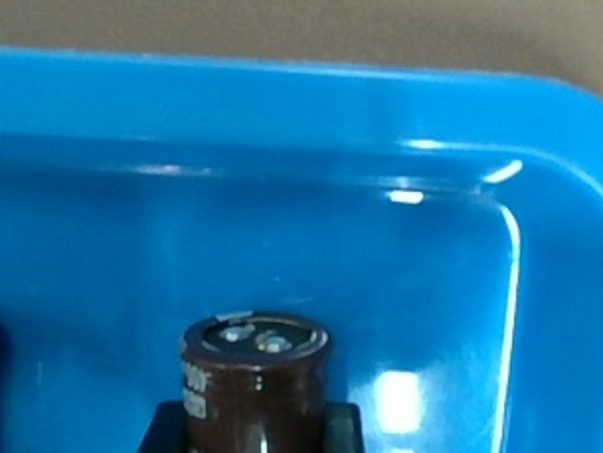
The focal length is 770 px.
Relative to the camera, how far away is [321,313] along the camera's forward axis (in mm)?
167

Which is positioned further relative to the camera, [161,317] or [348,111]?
[161,317]

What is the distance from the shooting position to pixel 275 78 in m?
0.127

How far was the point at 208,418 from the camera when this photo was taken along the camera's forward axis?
0.142 metres

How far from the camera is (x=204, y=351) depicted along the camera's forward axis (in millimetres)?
143

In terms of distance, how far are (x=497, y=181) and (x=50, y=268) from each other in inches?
3.75

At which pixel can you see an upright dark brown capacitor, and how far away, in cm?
(252,396), 13.9 cm

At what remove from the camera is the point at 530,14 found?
0.511 ft

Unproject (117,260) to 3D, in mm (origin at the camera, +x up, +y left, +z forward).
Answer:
(-7, 39, 165)

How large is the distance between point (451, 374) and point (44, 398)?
90 millimetres

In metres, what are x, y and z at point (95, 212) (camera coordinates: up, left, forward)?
(0.003, 0.044, 0.163)

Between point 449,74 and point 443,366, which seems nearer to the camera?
point 449,74

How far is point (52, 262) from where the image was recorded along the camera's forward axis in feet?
0.542

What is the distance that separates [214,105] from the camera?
128 mm

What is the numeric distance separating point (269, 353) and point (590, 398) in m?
0.062

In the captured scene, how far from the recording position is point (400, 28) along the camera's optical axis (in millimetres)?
157
